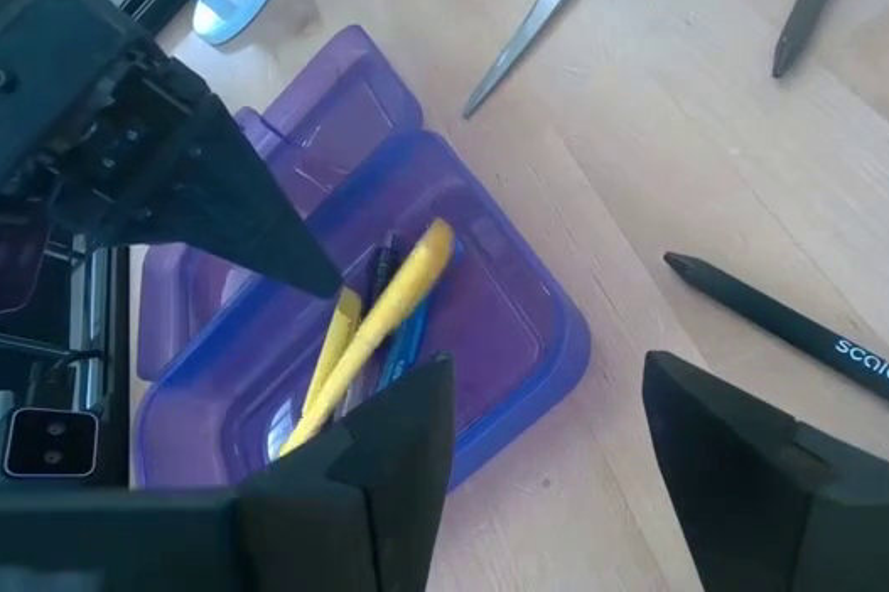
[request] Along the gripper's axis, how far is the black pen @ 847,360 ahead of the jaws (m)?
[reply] about 0.050 meters
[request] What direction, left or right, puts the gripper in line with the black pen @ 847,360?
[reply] right
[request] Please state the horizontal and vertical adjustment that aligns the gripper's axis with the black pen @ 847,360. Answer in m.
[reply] right: 0.090 meters and down: 0.021 meters
